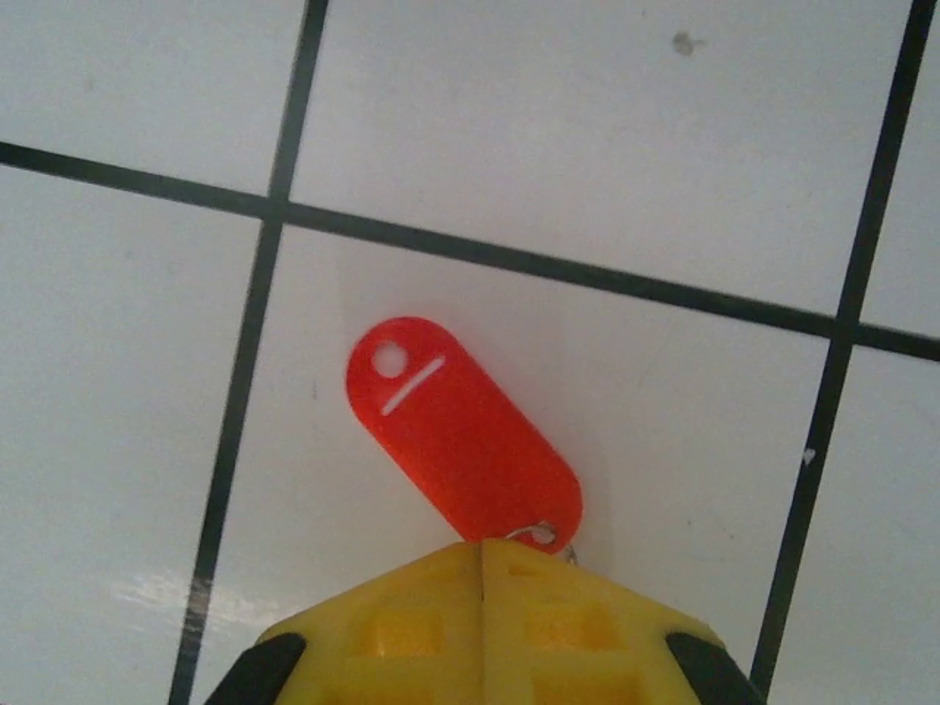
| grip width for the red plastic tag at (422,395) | 0.021 metres |
